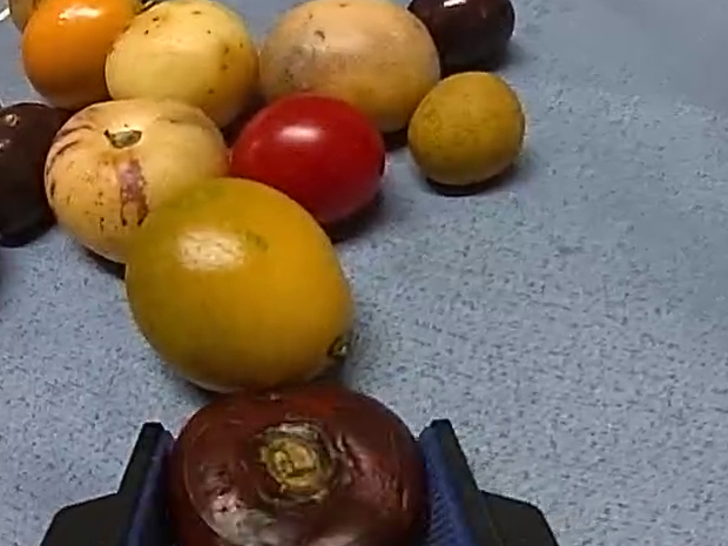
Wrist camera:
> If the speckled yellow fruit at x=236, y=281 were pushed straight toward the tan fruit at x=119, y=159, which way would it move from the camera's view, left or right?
Left.
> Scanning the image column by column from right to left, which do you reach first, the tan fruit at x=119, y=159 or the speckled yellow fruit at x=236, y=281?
The speckled yellow fruit.
